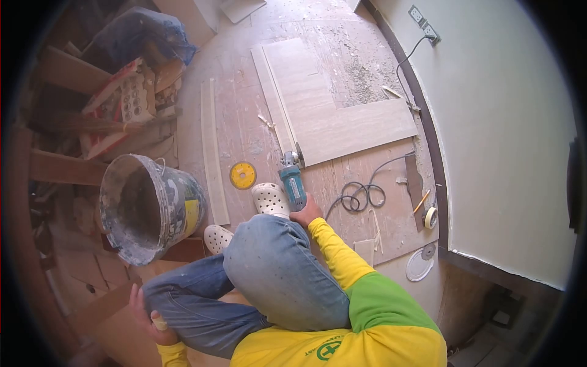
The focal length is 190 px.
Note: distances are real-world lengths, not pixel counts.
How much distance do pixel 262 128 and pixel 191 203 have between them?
0.372 meters

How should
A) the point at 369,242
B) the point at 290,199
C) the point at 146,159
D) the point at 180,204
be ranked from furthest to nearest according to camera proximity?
1. the point at 369,242
2. the point at 290,199
3. the point at 180,204
4. the point at 146,159

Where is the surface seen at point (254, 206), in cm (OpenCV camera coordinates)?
(-15.0, 8.1, 68.7)

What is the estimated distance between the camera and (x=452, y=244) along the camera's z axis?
62.0 cm

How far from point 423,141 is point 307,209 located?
0.634 m

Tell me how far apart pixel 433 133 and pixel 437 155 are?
100 millimetres

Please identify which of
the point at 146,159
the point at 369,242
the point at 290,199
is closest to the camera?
the point at 146,159

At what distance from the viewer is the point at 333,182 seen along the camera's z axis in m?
0.698

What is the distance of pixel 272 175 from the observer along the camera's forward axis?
2.274ft

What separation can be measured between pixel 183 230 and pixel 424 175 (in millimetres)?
962

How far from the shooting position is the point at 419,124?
71.7cm

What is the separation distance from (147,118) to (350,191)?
85.5cm

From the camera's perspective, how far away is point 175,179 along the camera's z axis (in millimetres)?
483

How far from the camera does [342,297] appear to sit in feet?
0.981

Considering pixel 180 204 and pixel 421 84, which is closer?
pixel 180 204

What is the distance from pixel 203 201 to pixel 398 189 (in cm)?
76.7

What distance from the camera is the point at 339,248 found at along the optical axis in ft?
1.540

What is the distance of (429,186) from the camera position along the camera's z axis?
707mm

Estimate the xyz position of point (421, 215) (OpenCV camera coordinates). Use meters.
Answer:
(0.564, 0.137, 0.700)

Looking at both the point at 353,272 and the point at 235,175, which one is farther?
the point at 235,175

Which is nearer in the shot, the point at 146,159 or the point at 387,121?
the point at 146,159

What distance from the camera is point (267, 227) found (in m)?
0.241

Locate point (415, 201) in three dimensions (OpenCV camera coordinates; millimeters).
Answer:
(527, 71, 706)
